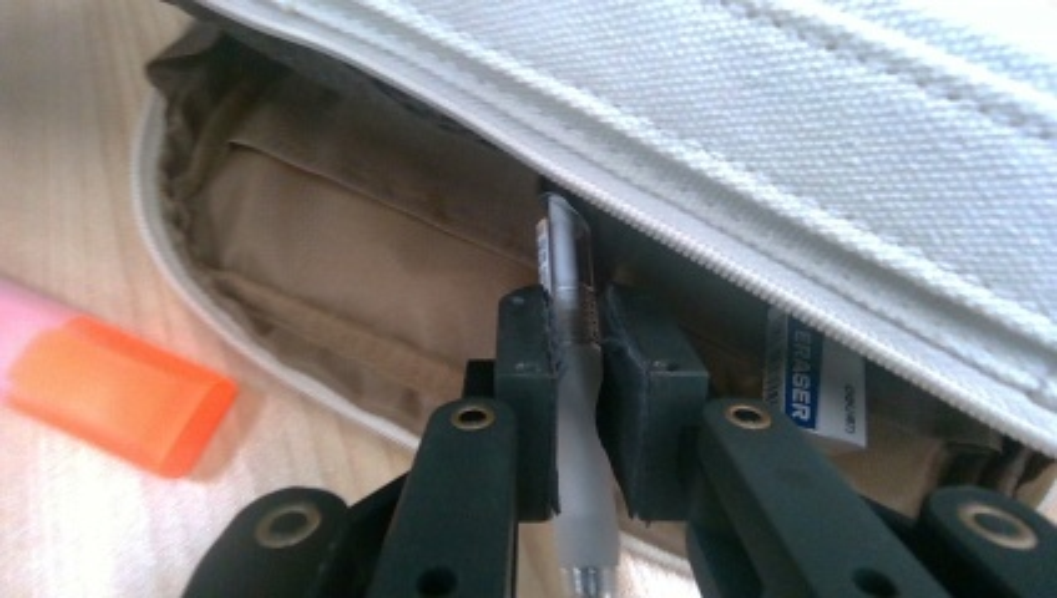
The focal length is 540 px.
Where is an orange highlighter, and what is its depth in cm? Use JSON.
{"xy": [98, 382], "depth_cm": 11.9}
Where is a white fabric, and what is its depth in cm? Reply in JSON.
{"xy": [816, 138], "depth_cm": 6.3}
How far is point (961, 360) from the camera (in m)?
0.063
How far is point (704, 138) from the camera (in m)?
0.069
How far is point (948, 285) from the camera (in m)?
0.060
